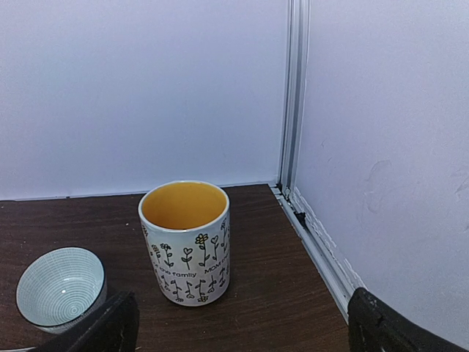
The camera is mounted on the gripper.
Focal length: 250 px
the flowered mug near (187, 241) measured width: 80 mm
